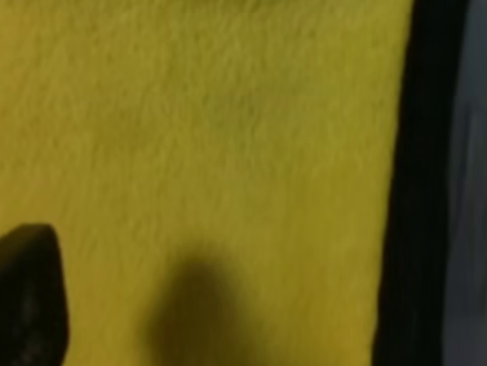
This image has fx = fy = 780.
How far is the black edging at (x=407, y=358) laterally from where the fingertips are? Right: 0.7 centimeters.
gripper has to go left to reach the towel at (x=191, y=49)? Yes.
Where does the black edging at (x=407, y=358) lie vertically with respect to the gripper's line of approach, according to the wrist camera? Down: 1.9 centimeters.
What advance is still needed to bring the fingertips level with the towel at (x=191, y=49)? 3.9 centimeters.
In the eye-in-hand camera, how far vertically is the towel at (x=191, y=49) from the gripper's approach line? Up: 2.3 centimeters.
